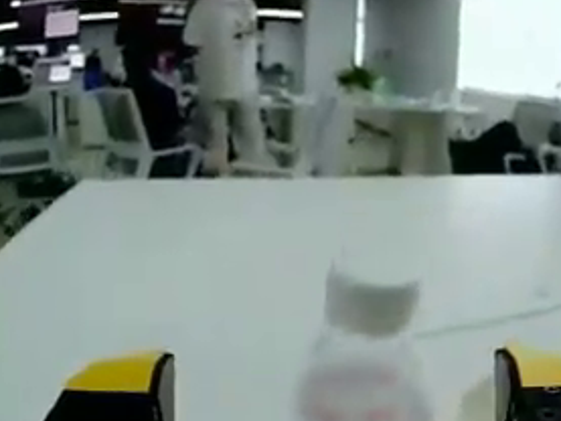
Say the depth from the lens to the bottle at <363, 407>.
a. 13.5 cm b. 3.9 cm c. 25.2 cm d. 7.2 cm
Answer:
a
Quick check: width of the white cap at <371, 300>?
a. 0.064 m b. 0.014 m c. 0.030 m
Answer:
c
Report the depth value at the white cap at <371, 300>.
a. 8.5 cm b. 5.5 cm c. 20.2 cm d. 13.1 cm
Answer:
d
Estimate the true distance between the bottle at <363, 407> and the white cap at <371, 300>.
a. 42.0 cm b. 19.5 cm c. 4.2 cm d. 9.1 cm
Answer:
c
